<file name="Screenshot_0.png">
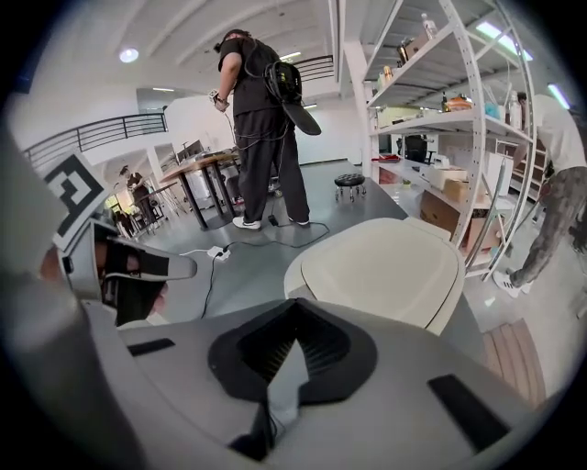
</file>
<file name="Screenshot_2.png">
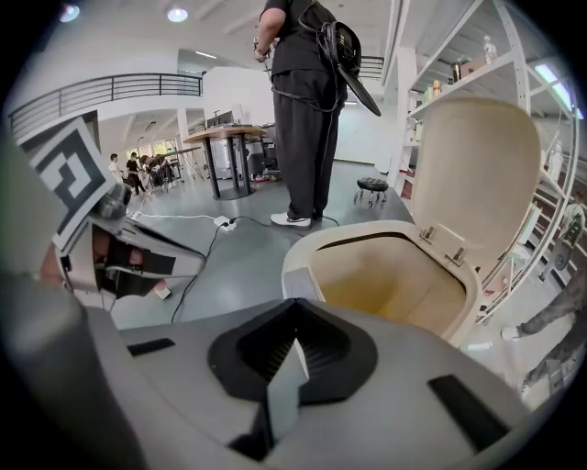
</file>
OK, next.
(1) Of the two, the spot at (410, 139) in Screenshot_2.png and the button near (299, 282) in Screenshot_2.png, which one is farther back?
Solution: spot at (410, 139) in Screenshot_2.png
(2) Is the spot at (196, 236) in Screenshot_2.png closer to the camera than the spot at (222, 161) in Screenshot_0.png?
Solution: Yes
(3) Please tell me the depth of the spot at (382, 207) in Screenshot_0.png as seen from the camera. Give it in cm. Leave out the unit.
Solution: 113
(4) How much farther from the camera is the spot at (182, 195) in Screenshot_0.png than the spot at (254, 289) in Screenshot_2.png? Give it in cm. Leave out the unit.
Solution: 484
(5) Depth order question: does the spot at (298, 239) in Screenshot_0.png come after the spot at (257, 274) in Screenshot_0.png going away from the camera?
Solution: Yes
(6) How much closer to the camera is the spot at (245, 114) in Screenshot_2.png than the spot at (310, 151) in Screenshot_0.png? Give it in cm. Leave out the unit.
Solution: 180
